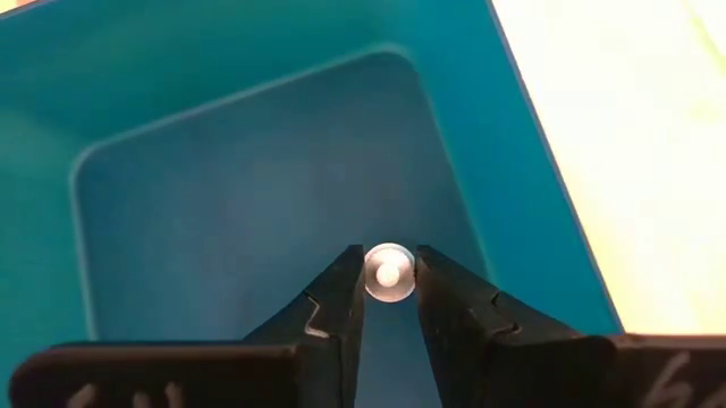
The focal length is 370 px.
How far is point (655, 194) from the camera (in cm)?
13.6
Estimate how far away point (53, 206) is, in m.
0.158
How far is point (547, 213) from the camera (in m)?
0.093
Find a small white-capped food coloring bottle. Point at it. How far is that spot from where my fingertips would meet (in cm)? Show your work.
Where the fingertips would meet: at (396, 266), depth ≈ 10.9 cm
Small white-capped food coloring bottle: at (389, 272), depth ≈ 10.5 cm
Forward = object depth − fingertip depth = 10.5 − 10.9 = -0.4 cm
Right of the fingertips ≈ -0.2 cm
Down from the fingertips ≈ 0.1 cm
Distance = √(forward² + right² + down²) = √((-0.4)² + (-0.2)² + 0.1²) = 0.5 cm
